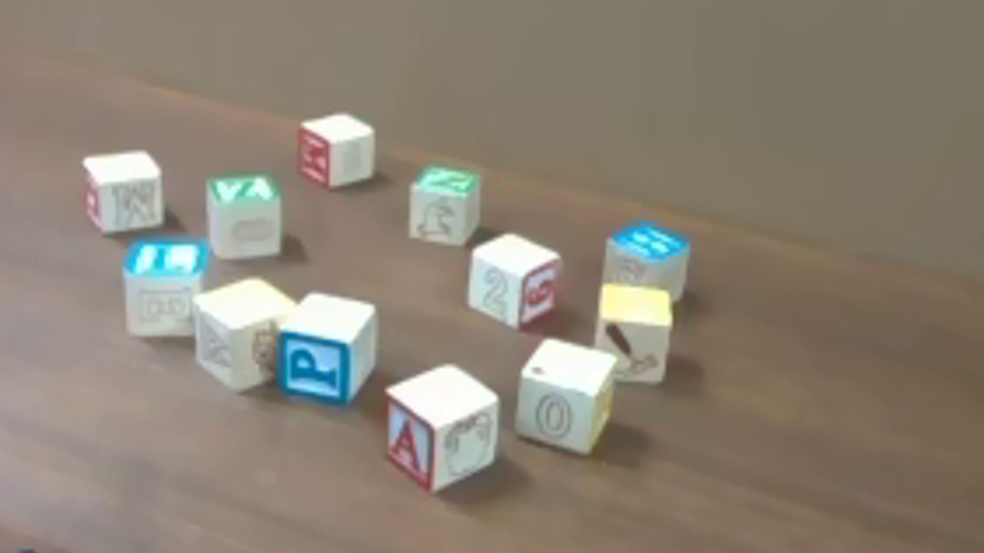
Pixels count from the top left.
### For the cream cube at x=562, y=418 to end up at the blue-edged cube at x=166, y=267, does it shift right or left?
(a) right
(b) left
(b)

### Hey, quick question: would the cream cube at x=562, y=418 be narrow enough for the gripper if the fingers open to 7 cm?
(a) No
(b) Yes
(b)

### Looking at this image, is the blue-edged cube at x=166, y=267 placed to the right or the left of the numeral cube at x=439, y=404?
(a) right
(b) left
(b)

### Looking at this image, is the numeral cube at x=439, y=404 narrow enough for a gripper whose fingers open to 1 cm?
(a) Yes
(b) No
(b)

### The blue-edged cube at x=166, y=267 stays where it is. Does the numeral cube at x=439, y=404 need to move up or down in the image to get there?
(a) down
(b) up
(b)

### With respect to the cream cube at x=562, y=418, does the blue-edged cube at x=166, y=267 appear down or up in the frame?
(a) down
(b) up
(b)

